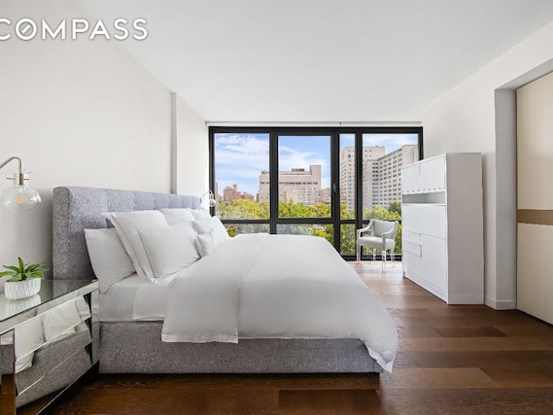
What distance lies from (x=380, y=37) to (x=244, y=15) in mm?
1194

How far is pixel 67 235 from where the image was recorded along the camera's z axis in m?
2.03

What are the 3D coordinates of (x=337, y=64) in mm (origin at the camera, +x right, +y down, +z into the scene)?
(638, -1482, 3269)

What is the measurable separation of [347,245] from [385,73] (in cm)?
321

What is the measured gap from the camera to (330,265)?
2.32 metres

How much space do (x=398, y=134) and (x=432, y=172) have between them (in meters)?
2.31

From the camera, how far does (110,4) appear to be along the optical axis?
2295mm

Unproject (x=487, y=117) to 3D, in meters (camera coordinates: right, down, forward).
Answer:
(2.29, -0.98, 3.37)

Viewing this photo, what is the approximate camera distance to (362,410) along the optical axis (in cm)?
169

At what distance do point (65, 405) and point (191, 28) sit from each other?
8.96 feet

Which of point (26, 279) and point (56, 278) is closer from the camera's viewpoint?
point (26, 279)

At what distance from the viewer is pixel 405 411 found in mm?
1679

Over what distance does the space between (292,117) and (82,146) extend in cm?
347

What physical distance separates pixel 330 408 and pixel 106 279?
61.7 inches

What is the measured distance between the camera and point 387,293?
12.5 feet

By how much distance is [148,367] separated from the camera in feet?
6.64

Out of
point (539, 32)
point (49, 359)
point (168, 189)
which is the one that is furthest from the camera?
point (168, 189)

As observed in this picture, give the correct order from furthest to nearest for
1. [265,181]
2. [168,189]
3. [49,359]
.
[265,181] > [168,189] > [49,359]

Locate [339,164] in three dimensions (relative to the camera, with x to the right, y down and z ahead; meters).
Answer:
(1.18, -0.79, 5.84)

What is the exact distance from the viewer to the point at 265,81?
3707 mm

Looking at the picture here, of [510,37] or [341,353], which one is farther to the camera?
[510,37]

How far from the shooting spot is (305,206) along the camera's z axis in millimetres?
5883

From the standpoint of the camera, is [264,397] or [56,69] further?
[56,69]
